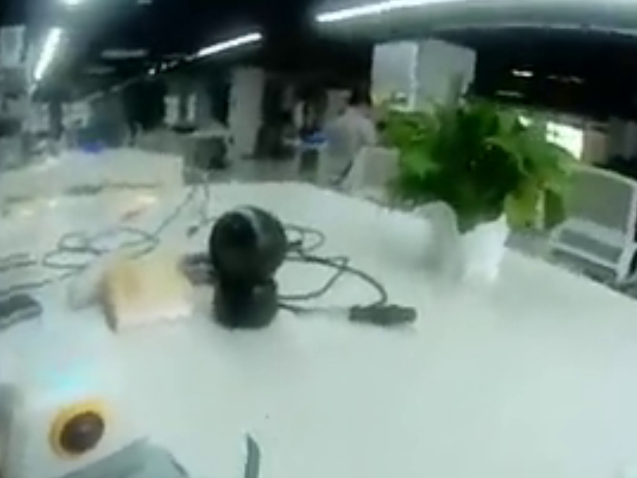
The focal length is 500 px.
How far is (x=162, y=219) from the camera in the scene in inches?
45.53

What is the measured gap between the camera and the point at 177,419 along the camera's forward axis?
39.2 cm

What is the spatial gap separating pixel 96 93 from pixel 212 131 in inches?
53.52

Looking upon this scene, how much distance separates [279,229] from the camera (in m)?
0.596

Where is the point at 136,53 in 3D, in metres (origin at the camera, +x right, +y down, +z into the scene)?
(-1.904, -2.149, 5.086)

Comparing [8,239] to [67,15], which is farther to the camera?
[67,15]

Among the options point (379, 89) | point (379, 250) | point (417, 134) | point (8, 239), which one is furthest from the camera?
point (379, 89)

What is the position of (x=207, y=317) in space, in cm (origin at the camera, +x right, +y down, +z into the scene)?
(-13.8, 9.7, 61.3)

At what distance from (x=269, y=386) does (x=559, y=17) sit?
14.779ft

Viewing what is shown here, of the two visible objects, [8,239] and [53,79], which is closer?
[8,239]

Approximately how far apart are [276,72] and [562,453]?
17.779ft

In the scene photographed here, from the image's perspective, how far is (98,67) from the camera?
192.75 inches

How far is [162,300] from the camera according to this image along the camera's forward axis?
594 mm

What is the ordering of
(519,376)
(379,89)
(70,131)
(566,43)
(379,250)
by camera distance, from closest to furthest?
(519,376) < (379,250) < (566,43) < (70,131) < (379,89)

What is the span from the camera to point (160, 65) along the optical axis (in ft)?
17.100

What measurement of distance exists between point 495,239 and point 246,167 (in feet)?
16.192

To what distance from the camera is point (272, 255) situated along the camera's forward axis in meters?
0.581

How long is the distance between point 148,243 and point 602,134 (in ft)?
15.088

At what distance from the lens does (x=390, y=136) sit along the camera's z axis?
86.1 cm

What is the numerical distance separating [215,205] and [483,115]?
2.711ft

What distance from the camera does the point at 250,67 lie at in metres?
5.341

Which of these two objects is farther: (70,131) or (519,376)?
(70,131)

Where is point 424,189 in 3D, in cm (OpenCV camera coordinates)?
(17.1, -8.5, 80.7)
